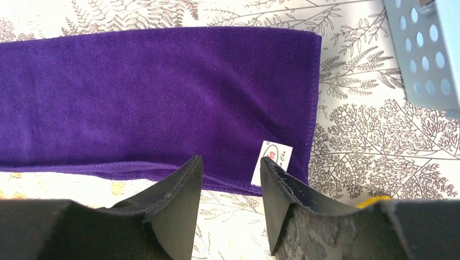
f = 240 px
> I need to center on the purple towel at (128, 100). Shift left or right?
Left.
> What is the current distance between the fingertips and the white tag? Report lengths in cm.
5.9 centimeters.
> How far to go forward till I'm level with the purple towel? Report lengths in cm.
8.4 centimeters.
